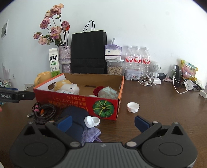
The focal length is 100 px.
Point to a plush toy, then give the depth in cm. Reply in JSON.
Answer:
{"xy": [67, 87], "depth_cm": 37.5}

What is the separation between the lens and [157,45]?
0.580 m

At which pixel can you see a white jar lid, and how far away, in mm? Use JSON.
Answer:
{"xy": [133, 107], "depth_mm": 310}

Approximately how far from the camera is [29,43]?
786 mm

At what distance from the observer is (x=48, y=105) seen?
296mm

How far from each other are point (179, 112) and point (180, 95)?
7.22 inches

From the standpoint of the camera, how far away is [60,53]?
0.647 metres

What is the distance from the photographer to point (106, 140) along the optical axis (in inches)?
8.08

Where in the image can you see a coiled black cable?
(43, 112)

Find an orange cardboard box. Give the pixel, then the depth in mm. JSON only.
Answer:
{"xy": [72, 100], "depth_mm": 269}

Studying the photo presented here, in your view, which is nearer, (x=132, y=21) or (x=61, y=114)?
(x=61, y=114)

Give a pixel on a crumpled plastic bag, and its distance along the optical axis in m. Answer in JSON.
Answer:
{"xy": [108, 92], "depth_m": 0.313}

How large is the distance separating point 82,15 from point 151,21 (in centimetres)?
55.3

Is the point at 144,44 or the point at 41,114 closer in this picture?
the point at 41,114

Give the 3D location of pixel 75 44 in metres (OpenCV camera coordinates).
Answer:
(-0.205, -0.356, 0.614)

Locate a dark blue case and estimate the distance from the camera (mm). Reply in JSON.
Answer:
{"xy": [76, 118], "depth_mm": 215}

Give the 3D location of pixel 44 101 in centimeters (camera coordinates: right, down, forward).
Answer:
(-22.1, 2.9, 31.0)

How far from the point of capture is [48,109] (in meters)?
0.296

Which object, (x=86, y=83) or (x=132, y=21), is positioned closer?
(x=86, y=83)

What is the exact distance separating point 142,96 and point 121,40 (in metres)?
0.468

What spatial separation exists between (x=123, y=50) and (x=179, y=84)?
1.623 feet

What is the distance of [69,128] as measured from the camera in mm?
183

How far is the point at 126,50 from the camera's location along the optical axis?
25.47 inches
